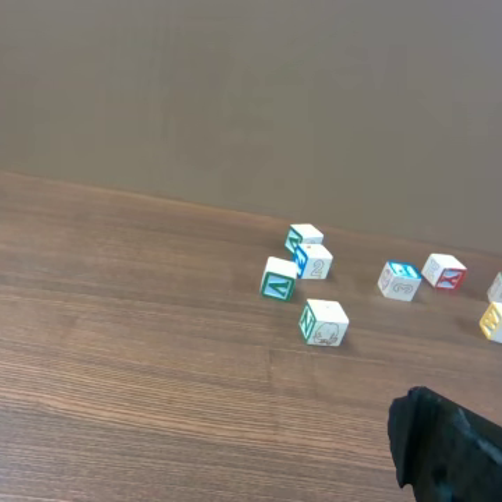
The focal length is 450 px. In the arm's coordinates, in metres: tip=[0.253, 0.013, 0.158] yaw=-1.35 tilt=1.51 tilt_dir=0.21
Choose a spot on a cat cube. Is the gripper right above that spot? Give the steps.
Cat cube: pixel (325, 320)
Going straight down, the gripper lands: below the image
Gap right in the image: about 0.143 m
Gap up in the image: about 0.240 m
Image right, in the arm's axes = (cos(yaw), sin(yaw)) = (cos(-1.35), sin(-1.35)) = (0.219, -0.976)
Image up, in the arm's axes = (-sin(yaw), cos(yaw)) = (0.976, 0.219)
Move = gap right * image right + gap up * image up = 0.143 * (0.219, -0.976) + 0.240 * (0.976, 0.219) = (0.266, -0.087) m
Target = tip + move = (0.253, 0.013) + (0.266, -0.087) = (0.519, -0.074) m
Distance to move = sqrt(0.266^2 + (-0.087)^2) = 0.280 m
Lined up (within 0.02 m)? 0.280 >= 0.02, so no
